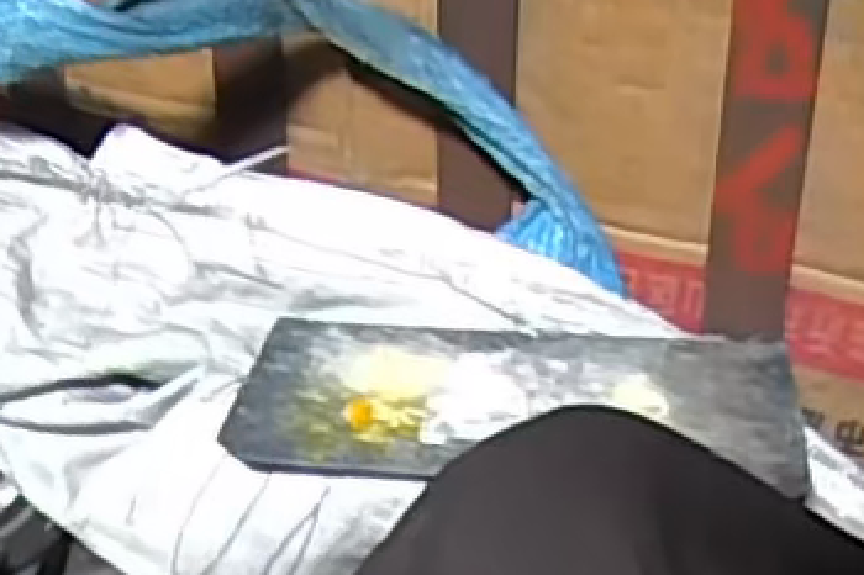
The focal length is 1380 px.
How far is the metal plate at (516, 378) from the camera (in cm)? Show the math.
Endpoints: (238, 393), (802, 419)
Actual span ≈ 24.7 cm
Span in pixels = √((802 - 238)² + (419 - 393)²) = 565 px
Distance = focal length · actual span / span in pixels = 1380 · 24.7 / 565 = 60.3 cm
